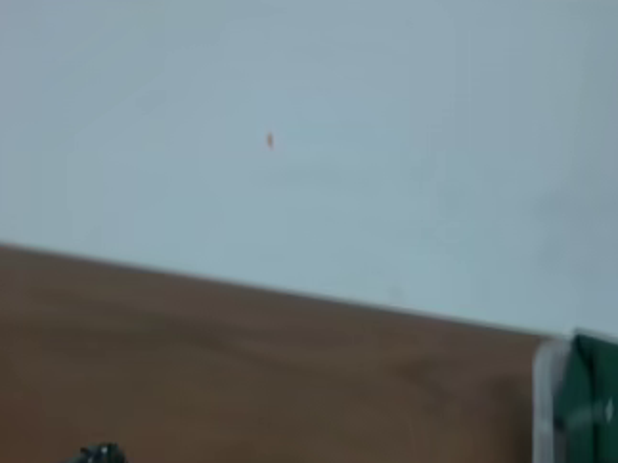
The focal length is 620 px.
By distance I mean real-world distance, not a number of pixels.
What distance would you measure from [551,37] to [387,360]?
0.33 m

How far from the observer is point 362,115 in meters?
0.59

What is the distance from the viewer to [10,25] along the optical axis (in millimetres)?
648

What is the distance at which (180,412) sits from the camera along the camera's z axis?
0.52 meters

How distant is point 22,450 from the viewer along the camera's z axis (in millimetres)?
480

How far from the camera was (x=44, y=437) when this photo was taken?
1.614 feet

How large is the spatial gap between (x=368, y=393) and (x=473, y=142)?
250 millimetres

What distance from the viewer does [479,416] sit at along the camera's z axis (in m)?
0.52

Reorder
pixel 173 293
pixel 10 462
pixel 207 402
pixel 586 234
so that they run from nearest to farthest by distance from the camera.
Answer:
pixel 10 462, pixel 207 402, pixel 586 234, pixel 173 293

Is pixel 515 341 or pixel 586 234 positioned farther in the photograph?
pixel 515 341

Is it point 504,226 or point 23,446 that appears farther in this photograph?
point 504,226

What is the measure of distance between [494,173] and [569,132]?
0.08 meters

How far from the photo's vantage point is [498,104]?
0.55m

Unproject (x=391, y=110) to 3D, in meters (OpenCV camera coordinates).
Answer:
(0.078, -0.113, 0.581)

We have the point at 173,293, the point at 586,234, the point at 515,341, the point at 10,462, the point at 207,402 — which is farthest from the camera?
the point at 173,293

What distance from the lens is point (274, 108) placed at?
61.1 centimetres

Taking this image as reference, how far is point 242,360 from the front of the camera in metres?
0.58

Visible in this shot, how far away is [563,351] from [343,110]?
1.036ft

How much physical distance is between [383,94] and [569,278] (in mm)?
261

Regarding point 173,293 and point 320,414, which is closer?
point 320,414

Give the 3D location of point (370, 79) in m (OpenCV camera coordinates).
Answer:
(0.058, -0.140, 0.576)

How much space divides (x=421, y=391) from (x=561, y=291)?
0.19 metres

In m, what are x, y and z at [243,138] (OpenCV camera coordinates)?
(-0.061, -0.091, 0.631)
